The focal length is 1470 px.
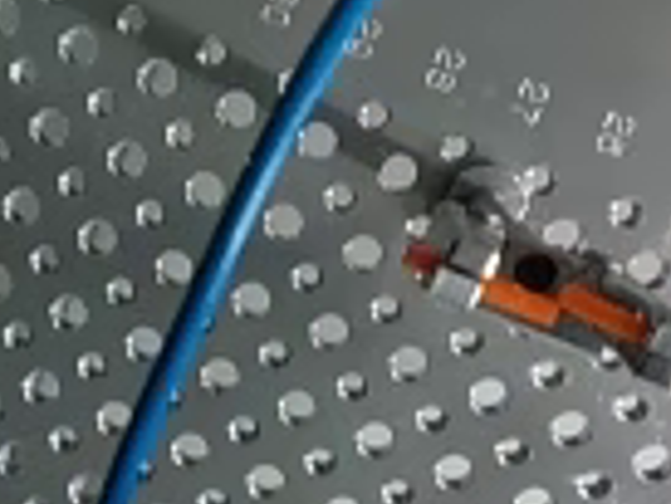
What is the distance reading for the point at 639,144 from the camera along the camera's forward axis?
34.6 cm

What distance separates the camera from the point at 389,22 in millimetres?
344

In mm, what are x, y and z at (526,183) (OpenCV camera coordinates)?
(43, -15, 348)

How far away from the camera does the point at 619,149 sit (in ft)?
1.137

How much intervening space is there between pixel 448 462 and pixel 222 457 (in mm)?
54

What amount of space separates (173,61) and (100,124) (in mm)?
23

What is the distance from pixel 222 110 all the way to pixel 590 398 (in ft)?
0.356

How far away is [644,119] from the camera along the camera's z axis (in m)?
0.346

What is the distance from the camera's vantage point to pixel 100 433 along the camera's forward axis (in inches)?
14.05

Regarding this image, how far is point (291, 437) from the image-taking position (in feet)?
1.167

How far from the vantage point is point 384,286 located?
35.1 centimetres

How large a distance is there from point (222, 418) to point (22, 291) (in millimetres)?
58

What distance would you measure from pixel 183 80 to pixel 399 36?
0.050 meters

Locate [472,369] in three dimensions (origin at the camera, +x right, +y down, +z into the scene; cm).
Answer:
(3.2, 2.8, 35.3)

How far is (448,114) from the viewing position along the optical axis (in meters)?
0.346

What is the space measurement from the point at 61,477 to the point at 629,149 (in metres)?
0.154

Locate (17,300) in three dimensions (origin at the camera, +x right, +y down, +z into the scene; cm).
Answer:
(-7.7, 1.1, 35.4)

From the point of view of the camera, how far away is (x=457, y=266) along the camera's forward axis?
0.184m
